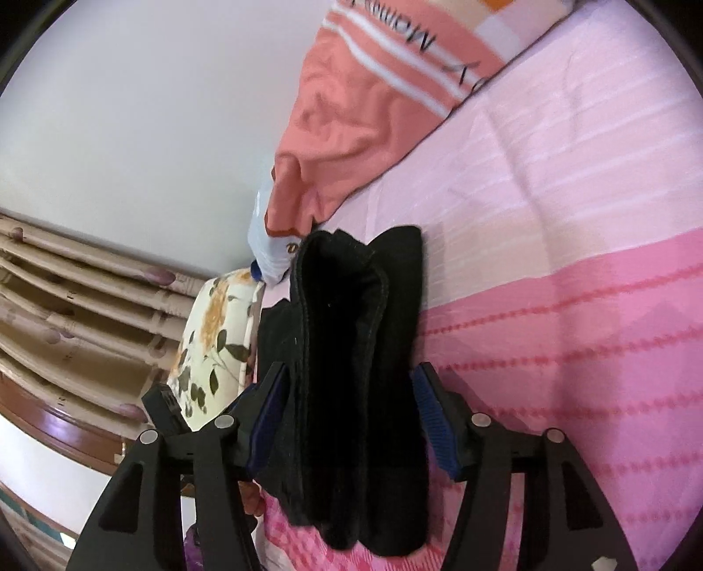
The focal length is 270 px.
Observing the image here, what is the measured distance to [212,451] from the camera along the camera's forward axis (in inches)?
2.40

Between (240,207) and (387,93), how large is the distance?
507 mm

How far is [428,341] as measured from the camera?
0.147 metres

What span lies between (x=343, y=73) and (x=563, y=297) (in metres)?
0.237

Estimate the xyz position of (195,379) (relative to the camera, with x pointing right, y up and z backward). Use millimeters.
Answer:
(-396, -204, -590)

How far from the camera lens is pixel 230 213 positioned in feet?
1.984

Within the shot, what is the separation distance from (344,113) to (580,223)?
0.709 ft

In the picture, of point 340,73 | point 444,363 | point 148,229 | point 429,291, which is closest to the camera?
point 444,363

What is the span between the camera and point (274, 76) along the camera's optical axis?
278 mm

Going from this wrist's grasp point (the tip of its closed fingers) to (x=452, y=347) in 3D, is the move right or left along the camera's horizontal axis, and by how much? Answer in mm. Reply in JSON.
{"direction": "right", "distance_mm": 50}

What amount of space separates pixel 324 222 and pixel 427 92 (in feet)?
0.790

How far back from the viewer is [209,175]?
1.568ft

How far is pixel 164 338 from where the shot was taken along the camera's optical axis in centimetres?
85.2

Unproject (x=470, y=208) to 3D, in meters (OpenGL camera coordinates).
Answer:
(0.069, 0.053, -0.141)

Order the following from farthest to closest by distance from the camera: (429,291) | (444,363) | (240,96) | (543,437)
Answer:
(240,96) > (429,291) > (444,363) > (543,437)

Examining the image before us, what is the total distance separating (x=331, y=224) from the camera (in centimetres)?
34.7

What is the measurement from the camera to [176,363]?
699 mm

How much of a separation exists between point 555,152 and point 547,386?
0.110 meters

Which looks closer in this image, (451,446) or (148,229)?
(451,446)

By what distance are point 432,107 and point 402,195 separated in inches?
3.20

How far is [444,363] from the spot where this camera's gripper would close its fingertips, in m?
0.047

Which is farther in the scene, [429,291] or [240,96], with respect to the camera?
[240,96]

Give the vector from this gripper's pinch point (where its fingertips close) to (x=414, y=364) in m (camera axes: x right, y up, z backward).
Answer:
(0.035, -0.001, -0.022)

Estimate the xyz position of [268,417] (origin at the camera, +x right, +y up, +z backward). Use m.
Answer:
(-0.029, -0.041, -0.086)

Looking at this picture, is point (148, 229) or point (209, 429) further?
point (148, 229)

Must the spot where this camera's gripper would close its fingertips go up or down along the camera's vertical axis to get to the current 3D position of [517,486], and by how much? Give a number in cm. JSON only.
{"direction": "down", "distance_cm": 3.8}

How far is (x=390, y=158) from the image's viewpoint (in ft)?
0.755
